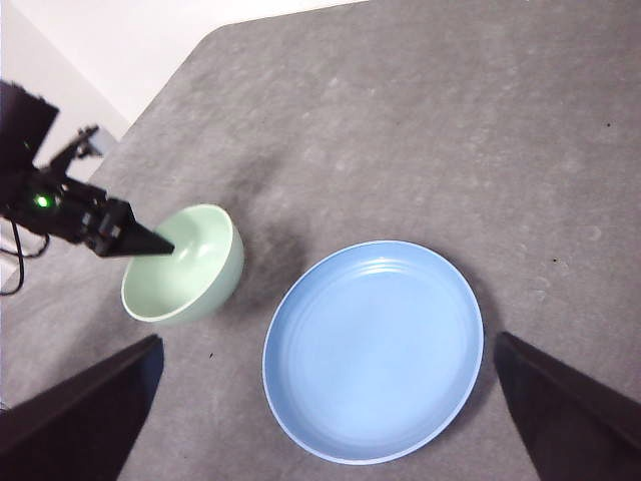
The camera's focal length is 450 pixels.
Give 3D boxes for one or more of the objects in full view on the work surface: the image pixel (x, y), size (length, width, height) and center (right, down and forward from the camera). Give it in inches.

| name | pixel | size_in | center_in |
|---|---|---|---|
| blue plate | [374, 351] | [7.7, 7.4, 1.0] | [1.7, 3.6, 15.8] |

